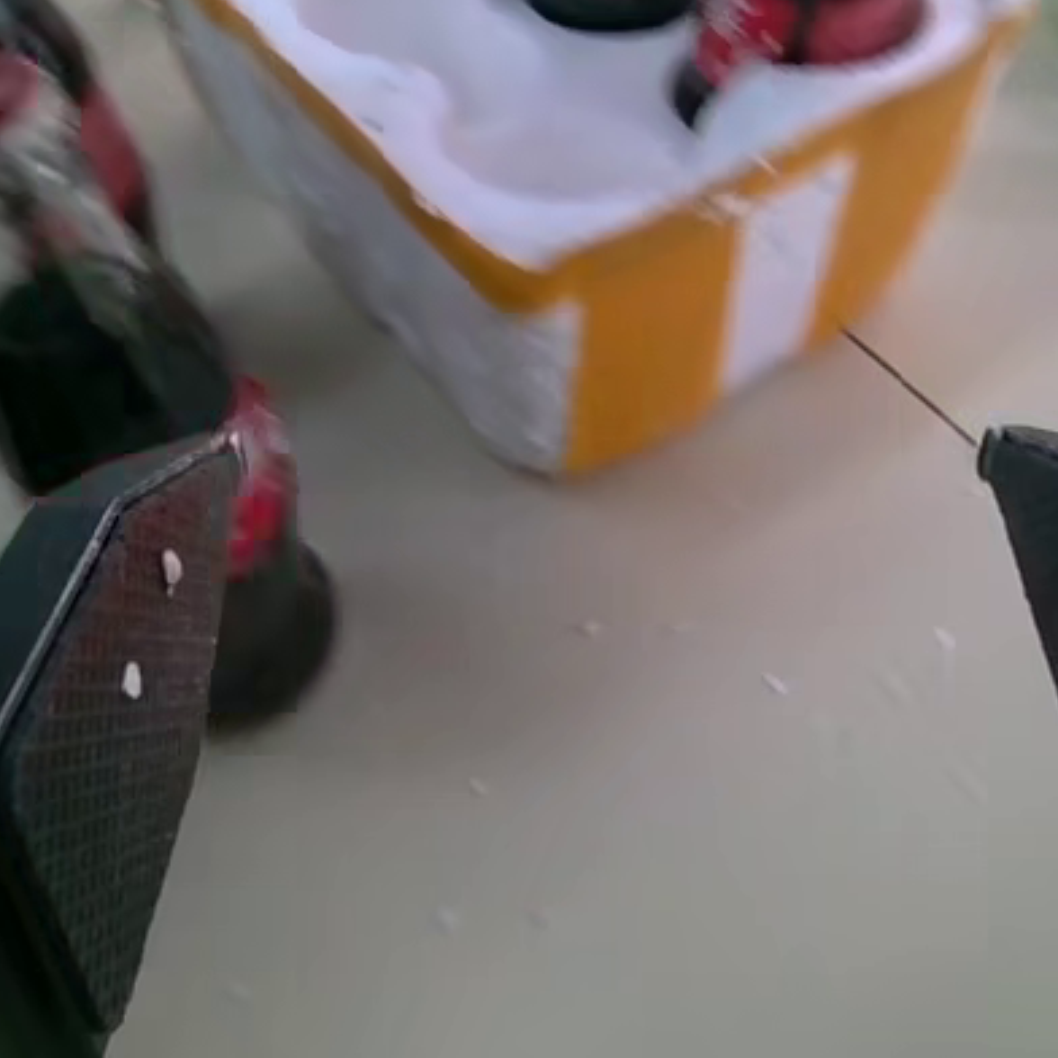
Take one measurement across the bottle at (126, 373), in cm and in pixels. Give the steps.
True span ≈ 4.5 cm
Edges: (0, 458), (209, 318)
Span in pixels = √((209 - 0)² + (458 - 318)²) = 252 px
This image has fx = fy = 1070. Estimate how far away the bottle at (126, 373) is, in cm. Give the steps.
Distance from the camera = focal length · true span / span in pixels = 1070 · 4.5 / 252 = 19.1 cm
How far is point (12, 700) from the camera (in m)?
0.059
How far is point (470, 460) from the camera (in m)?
0.323
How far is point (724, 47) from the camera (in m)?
0.276
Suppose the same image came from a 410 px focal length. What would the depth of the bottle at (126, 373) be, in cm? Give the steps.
Distance from the camera = focal length · true span / span in pixels = 410 · 4.5 / 252 = 7.3 cm
